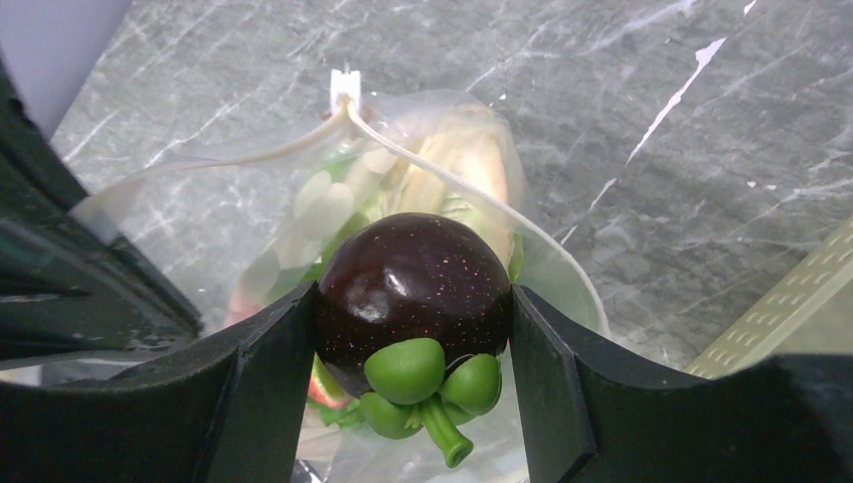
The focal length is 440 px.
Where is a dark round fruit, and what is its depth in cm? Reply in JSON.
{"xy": [415, 281], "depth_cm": 11.6}
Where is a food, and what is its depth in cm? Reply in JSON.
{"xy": [412, 309], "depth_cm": 11.3}
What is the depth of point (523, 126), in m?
0.320
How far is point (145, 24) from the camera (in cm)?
45.1
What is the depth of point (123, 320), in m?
0.131
